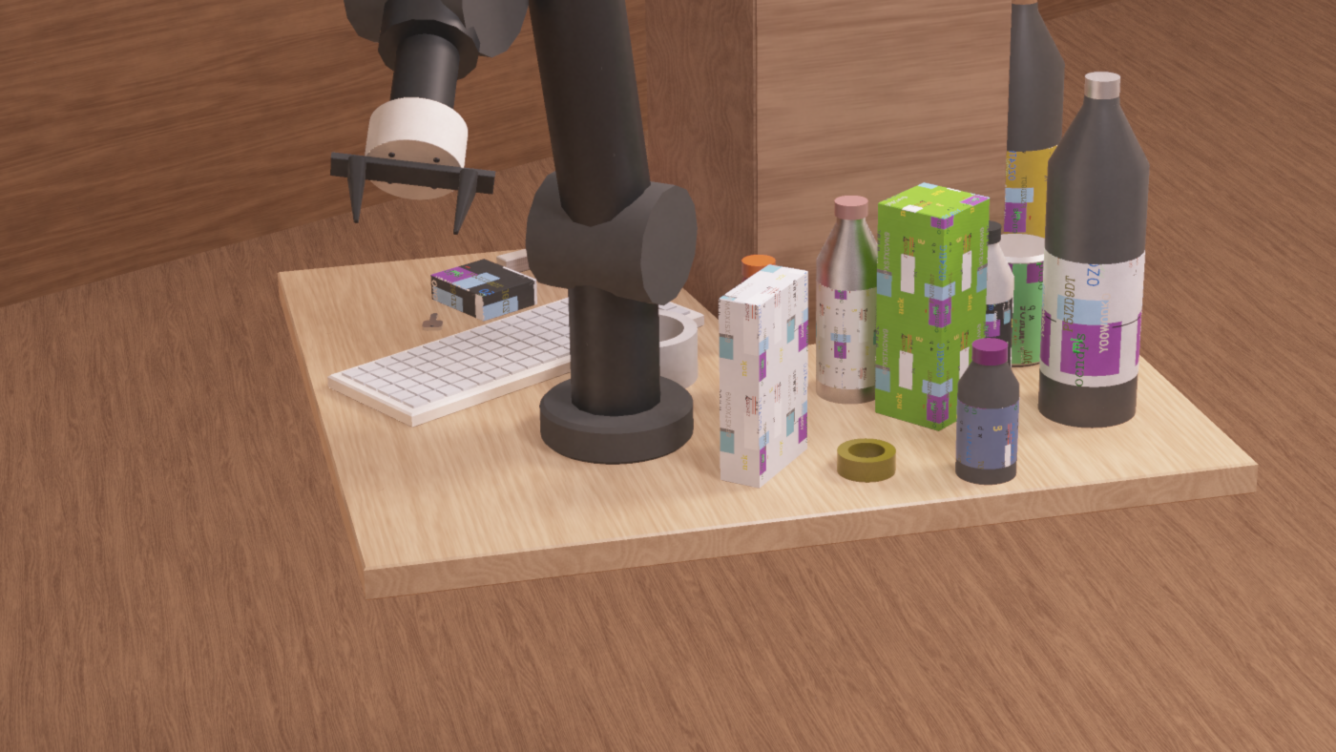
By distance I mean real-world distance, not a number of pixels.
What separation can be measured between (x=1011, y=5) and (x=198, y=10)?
2.623 m

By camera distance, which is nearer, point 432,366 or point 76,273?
point 432,366

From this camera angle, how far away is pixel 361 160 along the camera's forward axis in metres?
1.993

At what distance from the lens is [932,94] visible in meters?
2.497

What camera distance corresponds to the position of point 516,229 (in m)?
5.062

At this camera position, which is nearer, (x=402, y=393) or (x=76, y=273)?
(x=402, y=393)

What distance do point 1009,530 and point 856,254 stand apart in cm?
152.3

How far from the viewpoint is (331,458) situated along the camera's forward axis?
2.322 meters

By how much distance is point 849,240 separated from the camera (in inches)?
93.00

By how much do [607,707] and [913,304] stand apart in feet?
3.866

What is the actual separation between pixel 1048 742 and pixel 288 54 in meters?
2.340

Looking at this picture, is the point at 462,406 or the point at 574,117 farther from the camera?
the point at 462,406

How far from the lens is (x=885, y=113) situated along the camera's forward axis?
2485 millimetres

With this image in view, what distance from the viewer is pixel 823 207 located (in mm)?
2497

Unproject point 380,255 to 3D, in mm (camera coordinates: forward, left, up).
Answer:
(4940, 538, 226)

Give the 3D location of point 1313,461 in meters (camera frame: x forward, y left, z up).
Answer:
(4.015, -0.982, -0.130)

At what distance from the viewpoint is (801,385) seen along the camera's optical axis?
89.88 inches
